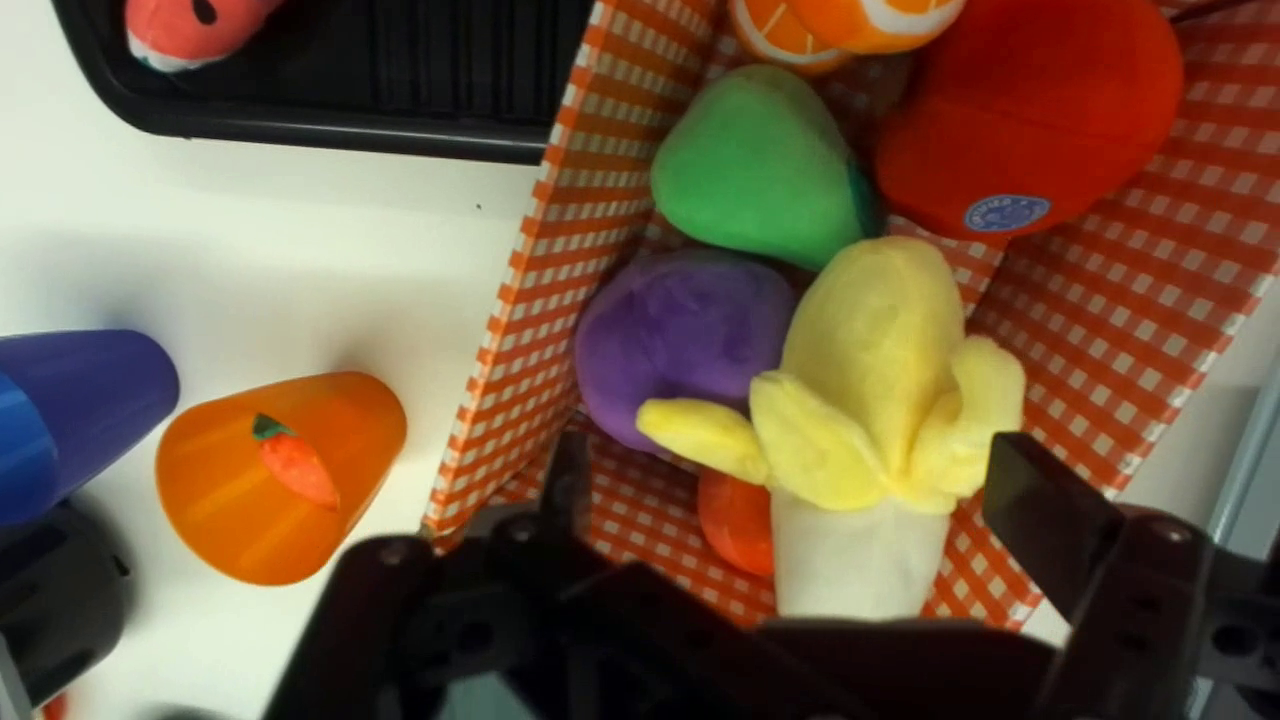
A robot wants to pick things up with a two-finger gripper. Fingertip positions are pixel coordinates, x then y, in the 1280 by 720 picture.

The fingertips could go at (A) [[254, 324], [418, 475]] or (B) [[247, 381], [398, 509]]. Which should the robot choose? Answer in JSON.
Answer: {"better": "B", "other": "slips"}

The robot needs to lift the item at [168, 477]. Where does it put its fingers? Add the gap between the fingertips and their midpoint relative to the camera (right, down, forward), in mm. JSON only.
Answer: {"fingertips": [[264, 361], [388, 520]], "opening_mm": 90, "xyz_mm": [-142, 37, 332]}

